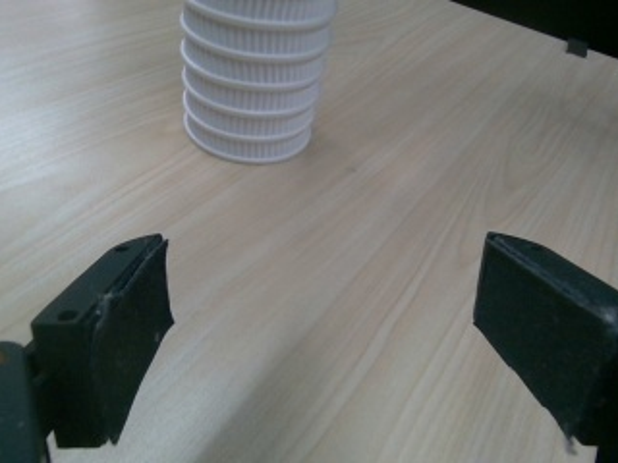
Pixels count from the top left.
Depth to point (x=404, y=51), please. That's 389 mm.
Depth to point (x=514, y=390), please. That's 169 mm.
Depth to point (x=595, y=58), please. That's 457 mm.
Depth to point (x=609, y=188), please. That's 285 mm.
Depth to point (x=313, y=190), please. That's 232 mm.
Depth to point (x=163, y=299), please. That's 91 mm.
